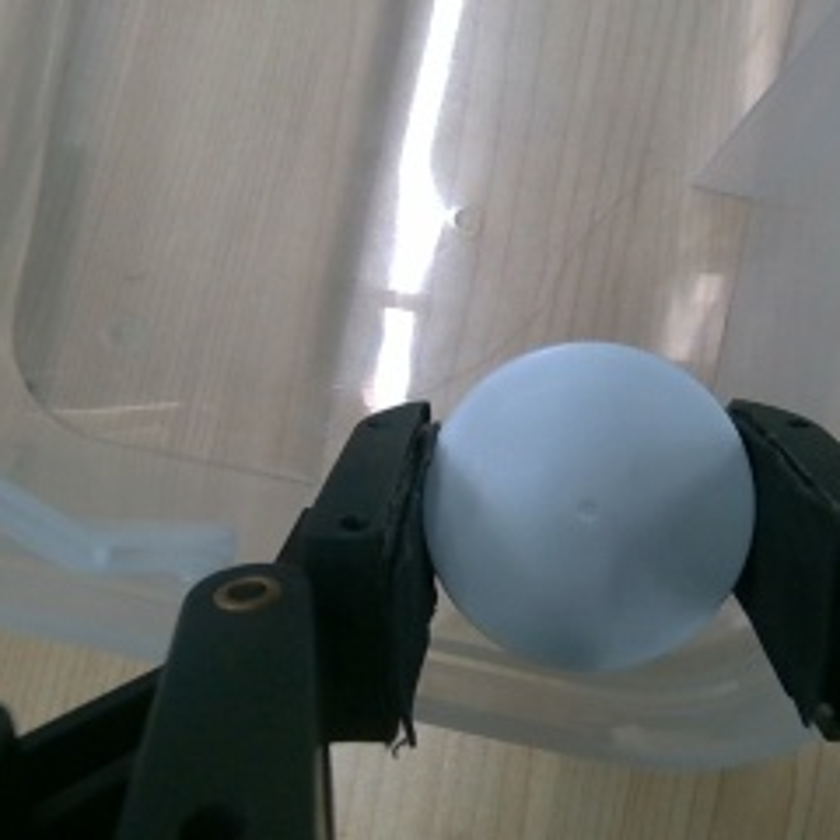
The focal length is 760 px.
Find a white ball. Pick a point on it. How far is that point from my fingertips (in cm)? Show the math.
Where the fingertips would meet: at (565, 470), depth ~ 11.4 cm
White ball: at (589, 477), depth ~ 8.6 cm
Forward = object depth - fingertip depth = 8.6 - 11.4 = -2.8 cm
Right of the fingertips ~ 0.0 cm
Down from the fingertips ~ -0.1 cm
Distance = sqrt(forward**2 + right**2 + down**2) = sqrt((-2.8)**2 + 0.0**2 + (-0.1)**2) = 2.8 cm
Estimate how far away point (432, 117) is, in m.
0.18
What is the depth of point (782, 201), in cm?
18.4
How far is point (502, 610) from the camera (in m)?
0.09
